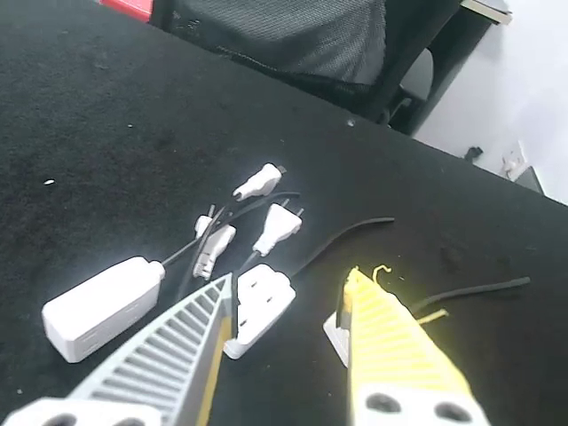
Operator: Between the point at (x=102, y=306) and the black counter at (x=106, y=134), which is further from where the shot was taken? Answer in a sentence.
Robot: It's the black counter.
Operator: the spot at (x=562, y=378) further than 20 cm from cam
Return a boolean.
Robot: true
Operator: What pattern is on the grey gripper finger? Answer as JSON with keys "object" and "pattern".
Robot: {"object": "grey gripper finger", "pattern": "parallel ridges"}
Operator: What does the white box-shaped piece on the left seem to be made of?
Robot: It seems to be made of plastic.
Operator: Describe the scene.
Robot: A gripper with one grey ribbed finger and one yellow finger reaches over a black surface. White plugs, a white box-shaped piece and other white electrical parts with dark cables lie on it. A dark mesh-backed chair and part of a pale floor or wall are visible at the top.
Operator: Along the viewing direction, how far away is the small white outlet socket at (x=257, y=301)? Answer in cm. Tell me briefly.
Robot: Maybe 21.2 cm.
